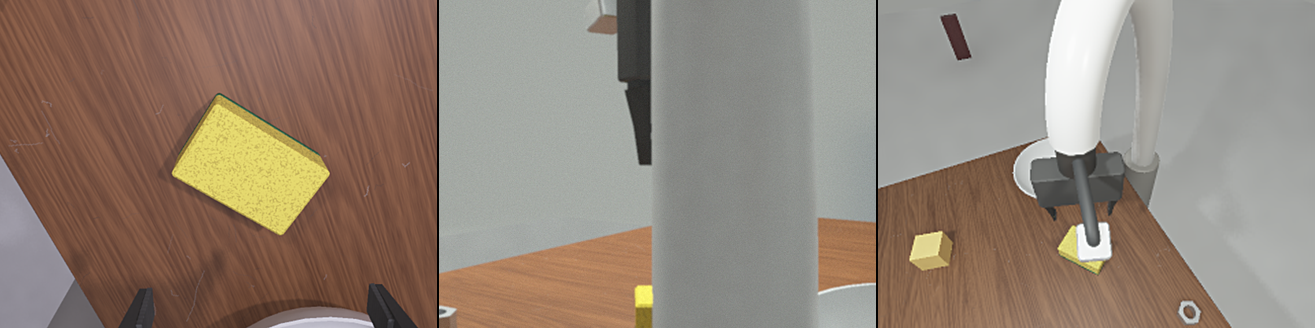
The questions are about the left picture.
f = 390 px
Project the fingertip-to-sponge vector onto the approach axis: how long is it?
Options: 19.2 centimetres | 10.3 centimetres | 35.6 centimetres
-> 10.3 centimetres
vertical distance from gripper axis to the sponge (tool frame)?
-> up: 1.4 centimetres
